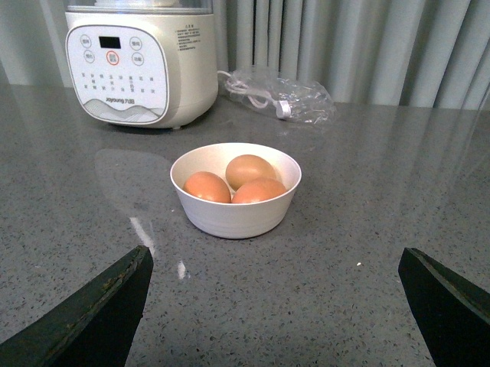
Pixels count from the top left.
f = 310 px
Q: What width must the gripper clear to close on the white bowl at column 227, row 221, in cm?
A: Approximately 9.7 cm.
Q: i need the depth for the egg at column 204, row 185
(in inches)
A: Roughly 10.5 in from the viewpoint.
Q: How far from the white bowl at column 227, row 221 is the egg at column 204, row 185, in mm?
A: Just about 41 mm.
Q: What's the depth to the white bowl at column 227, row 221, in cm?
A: Maybe 24.6 cm.
